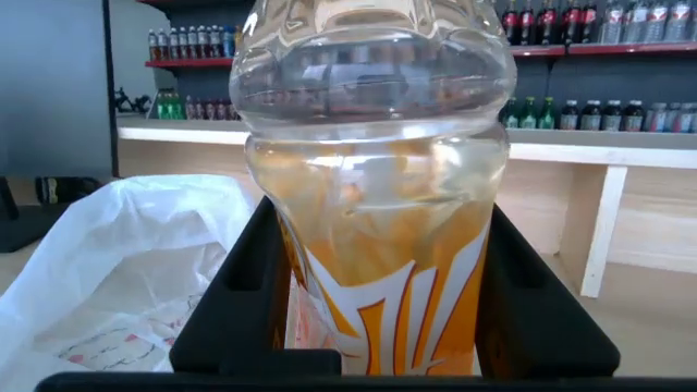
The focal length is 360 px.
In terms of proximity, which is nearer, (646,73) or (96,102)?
(96,102)

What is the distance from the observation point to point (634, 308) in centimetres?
40.3

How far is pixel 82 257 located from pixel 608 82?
6.497 ft

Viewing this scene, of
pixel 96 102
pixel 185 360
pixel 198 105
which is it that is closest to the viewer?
pixel 185 360

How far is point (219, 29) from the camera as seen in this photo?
1.902 metres

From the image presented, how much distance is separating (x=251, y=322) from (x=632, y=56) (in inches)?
79.01

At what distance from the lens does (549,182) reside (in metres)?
0.503

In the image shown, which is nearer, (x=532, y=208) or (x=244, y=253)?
(x=244, y=253)

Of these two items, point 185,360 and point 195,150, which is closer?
point 185,360

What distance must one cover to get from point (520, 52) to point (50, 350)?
5.832ft

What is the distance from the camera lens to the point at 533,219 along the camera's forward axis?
1.730 feet

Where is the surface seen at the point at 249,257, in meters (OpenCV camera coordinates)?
(-0.026, 0.016, 0.093)

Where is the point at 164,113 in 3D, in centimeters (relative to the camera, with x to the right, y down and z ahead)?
(-111.1, -50.3, 216.0)

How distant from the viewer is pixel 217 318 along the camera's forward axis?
0.244 ft

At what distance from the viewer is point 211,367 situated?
6.5 cm

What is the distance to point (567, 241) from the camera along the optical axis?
1.608ft

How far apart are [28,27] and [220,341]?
790mm

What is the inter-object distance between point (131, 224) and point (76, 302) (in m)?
0.110

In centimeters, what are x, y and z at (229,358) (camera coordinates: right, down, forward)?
(-2.2, 3.0, 6.5)

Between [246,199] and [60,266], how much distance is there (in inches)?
8.05

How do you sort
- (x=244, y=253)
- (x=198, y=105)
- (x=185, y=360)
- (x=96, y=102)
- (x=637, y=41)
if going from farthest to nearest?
(x=198, y=105) → (x=637, y=41) → (x=96, y=102) → (x=244, y=253) → (x=185, y=360)

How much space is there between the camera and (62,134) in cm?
61.4

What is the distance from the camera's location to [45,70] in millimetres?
610
